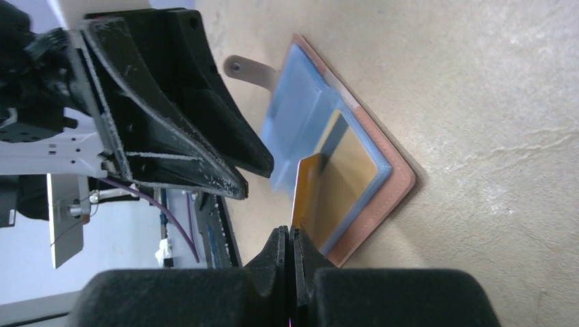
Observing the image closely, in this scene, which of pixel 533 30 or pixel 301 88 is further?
pixel 301 88

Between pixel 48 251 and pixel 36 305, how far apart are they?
1.388 feet

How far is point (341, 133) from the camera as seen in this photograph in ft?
0.588

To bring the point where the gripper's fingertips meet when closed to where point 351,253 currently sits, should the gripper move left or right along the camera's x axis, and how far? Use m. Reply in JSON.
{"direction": "right", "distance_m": 0.036}

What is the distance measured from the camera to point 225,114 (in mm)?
200

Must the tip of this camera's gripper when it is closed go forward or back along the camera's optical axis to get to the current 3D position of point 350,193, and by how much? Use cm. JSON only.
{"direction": "forward", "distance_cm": 2.5}

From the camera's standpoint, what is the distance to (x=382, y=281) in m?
0.033

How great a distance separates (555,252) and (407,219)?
0.060m

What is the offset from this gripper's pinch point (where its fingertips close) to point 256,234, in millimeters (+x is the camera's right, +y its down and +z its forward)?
(-40, 39, 182)

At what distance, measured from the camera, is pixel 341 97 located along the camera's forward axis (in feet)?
0.618

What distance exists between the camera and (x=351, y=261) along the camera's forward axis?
0.185 m

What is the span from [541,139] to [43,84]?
293 mm

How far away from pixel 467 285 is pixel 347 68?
171 millimetres

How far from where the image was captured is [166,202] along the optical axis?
97.3 centimetres

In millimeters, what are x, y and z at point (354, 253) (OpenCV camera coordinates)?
(37, 54, 183)

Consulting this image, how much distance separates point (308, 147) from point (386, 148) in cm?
6.9

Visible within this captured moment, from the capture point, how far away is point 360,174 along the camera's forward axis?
0.536 feet

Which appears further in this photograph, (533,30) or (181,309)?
(533,30)

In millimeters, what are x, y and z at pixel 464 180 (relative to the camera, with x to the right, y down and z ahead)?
(71, 6, 123)

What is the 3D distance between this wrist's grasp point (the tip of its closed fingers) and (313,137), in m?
0.084

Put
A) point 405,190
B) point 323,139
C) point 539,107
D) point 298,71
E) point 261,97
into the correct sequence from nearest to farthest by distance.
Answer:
1. point 539,107
2. point 405,190
3. point 323,139
4. point 298,71
5. point 261,97

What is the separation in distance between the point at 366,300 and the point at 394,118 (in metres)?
0.137

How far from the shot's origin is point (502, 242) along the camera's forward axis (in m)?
0.110

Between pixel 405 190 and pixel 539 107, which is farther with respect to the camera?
pixel 405 190

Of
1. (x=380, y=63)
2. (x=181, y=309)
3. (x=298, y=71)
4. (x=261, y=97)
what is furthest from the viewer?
(x=261, y=97)

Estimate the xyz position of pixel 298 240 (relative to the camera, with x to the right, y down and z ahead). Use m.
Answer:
(0.002, 0.029, 0.117)

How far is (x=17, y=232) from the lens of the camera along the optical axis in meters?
2.495
